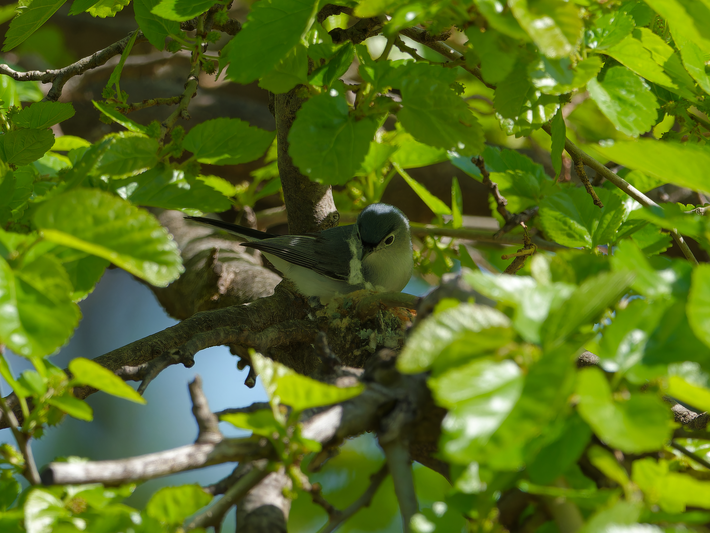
Which is nearer in depth, the green leaf at (111, 233) or the thin twig at (623, 187)?
=> The green leaf.
Do you know how wide the thin twig at (623, 187) is? Roughly is fine.
=> Roughly 5 mm.
How far does the green leaf at (111, 233) extend at its longest? Roughly is fine.
=> Roughly 52 mm.
